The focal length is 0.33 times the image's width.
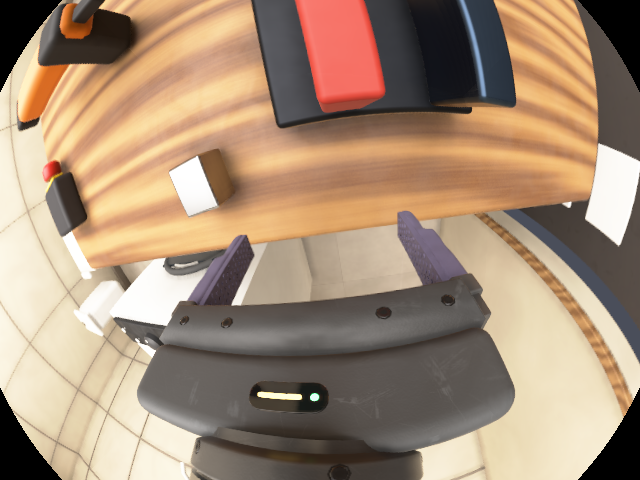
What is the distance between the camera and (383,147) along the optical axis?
172 millimetres

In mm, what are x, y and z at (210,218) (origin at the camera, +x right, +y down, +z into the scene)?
(-122, -24, 215)

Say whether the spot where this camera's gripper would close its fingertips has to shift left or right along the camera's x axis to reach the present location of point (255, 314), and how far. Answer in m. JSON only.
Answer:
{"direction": "left", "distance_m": 0.022}

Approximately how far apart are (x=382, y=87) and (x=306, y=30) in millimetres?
41

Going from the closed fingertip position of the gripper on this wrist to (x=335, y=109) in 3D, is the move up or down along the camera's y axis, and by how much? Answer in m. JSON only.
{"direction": "up", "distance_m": 0.073}

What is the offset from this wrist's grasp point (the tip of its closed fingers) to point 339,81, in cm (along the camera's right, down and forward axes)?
(0.7, -6.0, -8.3)

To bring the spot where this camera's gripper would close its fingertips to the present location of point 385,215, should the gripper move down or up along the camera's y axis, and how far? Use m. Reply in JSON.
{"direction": "up", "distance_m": 0.021}

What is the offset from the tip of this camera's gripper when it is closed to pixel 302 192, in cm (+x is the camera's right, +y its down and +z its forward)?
(-1.8, -4.1, 4.5)

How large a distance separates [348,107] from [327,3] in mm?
63

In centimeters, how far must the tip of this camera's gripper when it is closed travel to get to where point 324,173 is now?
6.7

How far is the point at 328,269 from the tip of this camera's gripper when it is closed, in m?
1.21

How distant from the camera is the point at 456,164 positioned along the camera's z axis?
0.569ft

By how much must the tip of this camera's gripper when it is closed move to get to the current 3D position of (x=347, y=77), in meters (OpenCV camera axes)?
(0.010, -0.062, -0.085)

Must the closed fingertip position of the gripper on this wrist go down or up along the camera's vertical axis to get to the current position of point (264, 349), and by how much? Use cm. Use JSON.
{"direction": "down", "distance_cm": 3.4}

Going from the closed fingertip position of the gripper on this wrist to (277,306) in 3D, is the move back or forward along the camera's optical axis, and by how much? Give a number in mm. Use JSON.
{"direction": "back", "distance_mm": 86}

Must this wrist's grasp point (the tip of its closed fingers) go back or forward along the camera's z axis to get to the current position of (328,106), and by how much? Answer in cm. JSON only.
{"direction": "back", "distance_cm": 6.7}

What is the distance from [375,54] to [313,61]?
2.6 centimetres

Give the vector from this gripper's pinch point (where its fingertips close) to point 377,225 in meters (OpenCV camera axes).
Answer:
(0.059, -0.011, 0.062)

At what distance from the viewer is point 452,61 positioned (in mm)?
72

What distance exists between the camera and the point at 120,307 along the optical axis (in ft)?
1.61
